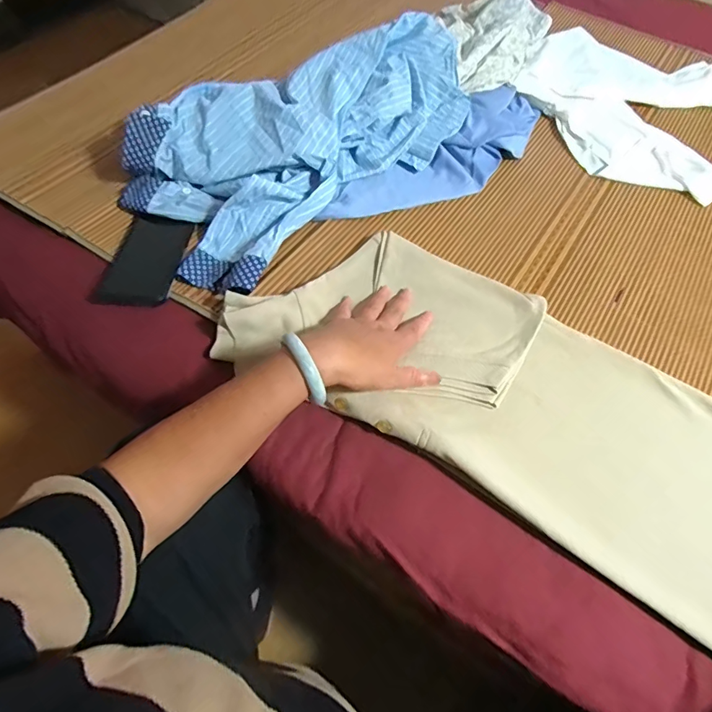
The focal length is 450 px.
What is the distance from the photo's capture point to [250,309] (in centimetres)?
50.0

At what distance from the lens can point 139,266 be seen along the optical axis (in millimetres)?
585

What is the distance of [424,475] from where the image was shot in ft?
1.461

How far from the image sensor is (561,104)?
0.705 m

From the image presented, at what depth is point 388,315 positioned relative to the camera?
0.514 m

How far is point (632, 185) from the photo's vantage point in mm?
636

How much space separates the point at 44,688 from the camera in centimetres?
25.3

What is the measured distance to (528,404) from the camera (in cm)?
47.2

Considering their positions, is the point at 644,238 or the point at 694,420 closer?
the point at 694,420

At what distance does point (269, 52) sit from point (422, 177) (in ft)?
1.420

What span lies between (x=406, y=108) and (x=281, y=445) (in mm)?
500

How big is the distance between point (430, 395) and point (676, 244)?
1.411 feet

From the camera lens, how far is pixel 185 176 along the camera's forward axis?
0.612m

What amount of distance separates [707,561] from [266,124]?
694 millimetres

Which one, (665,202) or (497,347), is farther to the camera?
(665,202)

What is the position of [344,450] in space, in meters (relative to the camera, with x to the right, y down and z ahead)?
(-0.010, 0.095, 0.470)

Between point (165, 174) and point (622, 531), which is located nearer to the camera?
point (622, 531)

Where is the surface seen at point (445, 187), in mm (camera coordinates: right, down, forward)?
(135, -253, 649)

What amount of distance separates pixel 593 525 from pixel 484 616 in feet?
0.423

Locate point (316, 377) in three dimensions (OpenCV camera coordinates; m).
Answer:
(-0.033, 0.018, 0.406)

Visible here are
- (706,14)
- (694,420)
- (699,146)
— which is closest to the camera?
(694,420)

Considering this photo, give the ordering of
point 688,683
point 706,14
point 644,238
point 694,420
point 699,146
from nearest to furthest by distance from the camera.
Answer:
point 688,683, point 694,420, point 644,238, point 699,146, point 706,14

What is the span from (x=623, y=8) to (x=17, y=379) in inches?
60.61
